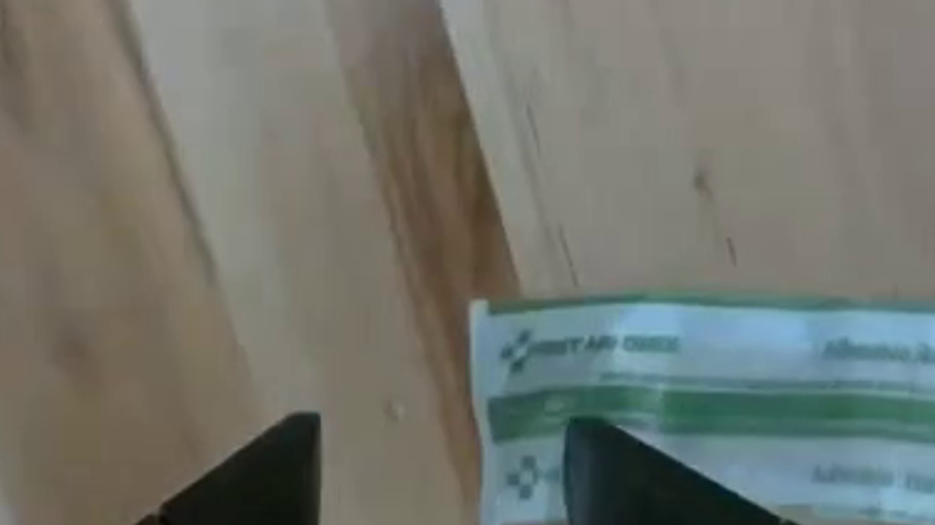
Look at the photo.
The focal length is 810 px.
Prompt: Sliding the green-striped strip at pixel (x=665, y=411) straight sideways out of the frame, which way is the shorter trip, left or right?
Response: right

Prompt: Where should a robot be, right or left of the green-striped strip, to push it away from the side edge of the picture it's nearest?
Response: right

Prompt: Swinging the camera left or right would put the pale green-and-white strip packet at pixel (x=859, y=411) closer to the centre of view. Which is it?
Response: right

